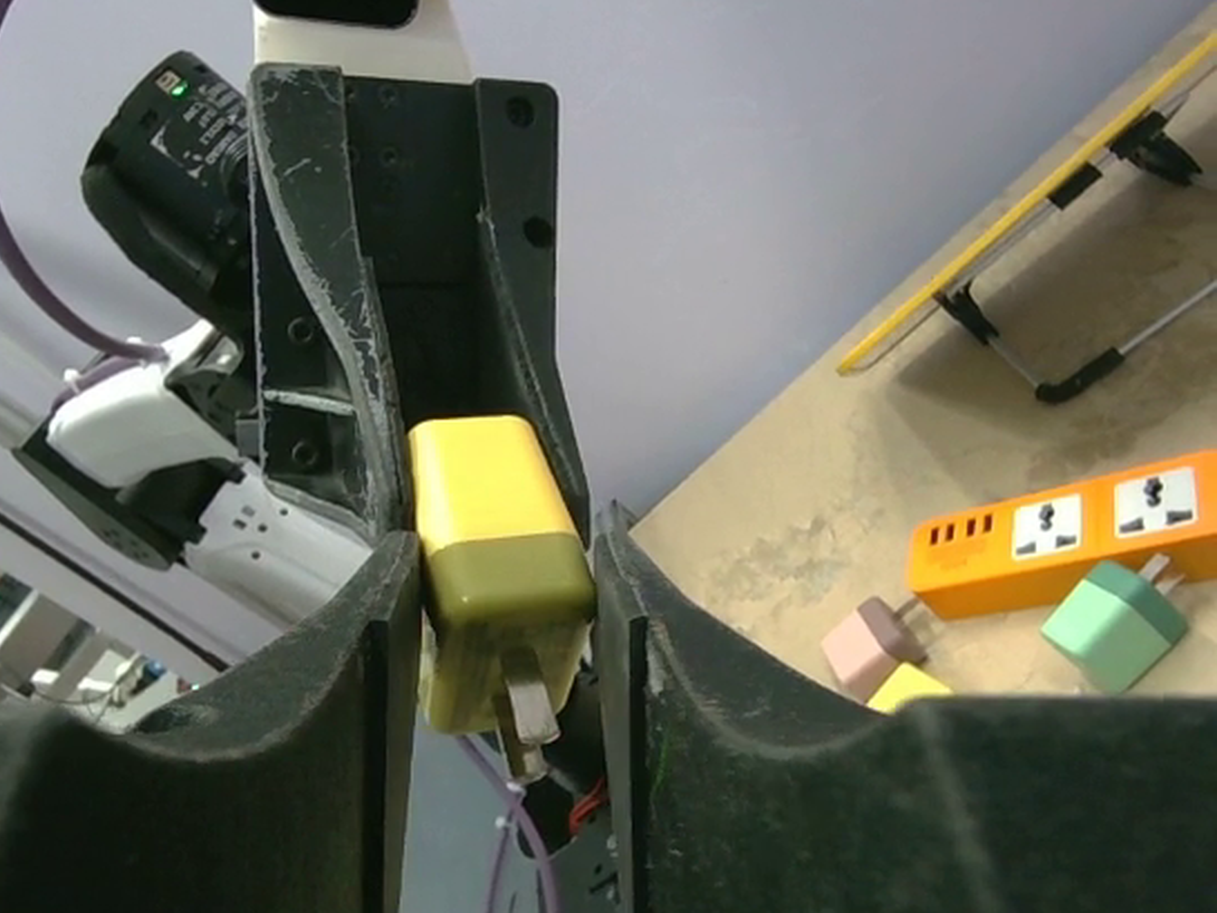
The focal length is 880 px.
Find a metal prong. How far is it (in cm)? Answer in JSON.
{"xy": [525, 719], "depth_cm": 13.8}
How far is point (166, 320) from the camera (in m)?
0.82
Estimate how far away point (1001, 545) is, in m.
0.46
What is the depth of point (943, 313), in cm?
67.2
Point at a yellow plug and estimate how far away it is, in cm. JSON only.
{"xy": [499, 599], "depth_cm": 13.1}
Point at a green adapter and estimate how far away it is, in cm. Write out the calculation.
Location: (1117, 628)
Edges: (1076, 663), (1158, 581)
Apparent span = √((1158 − 1076)² + (663 − 581)²) = 116 px
Real span ≈ 5.0 cm
Distance from the camera = focal length × real span / apparent span = 880 × 5.0 / 116 = 37.9 cm
